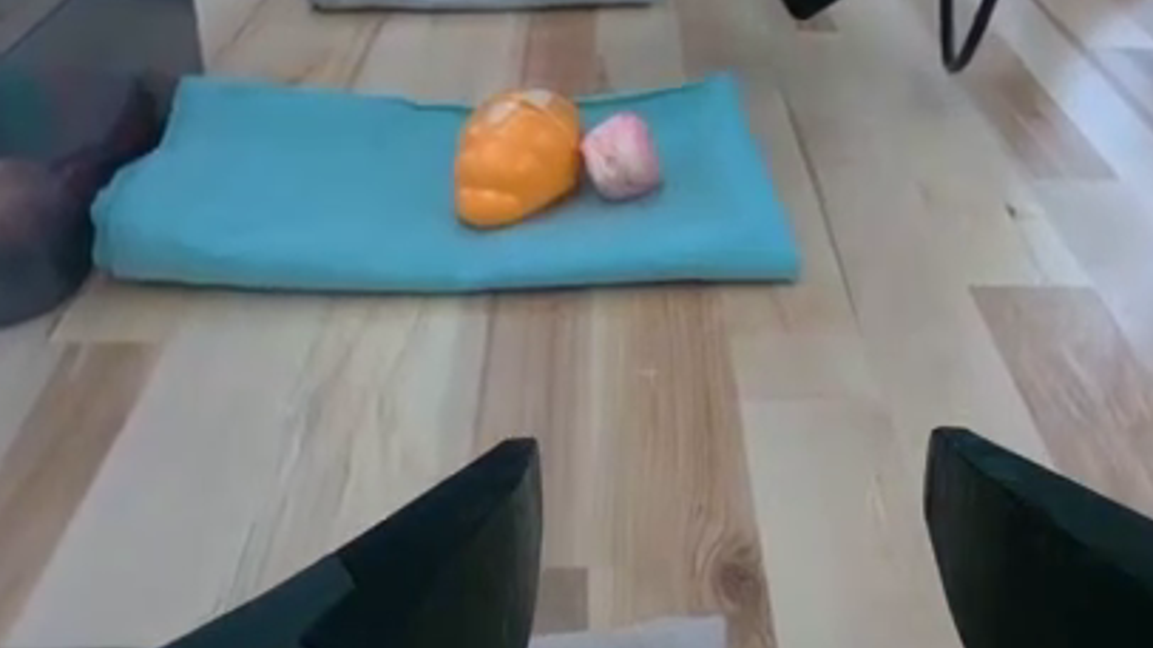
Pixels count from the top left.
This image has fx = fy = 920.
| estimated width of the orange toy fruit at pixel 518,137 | 4.3 cm. |
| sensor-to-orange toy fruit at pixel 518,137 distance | 32.4 cm. |
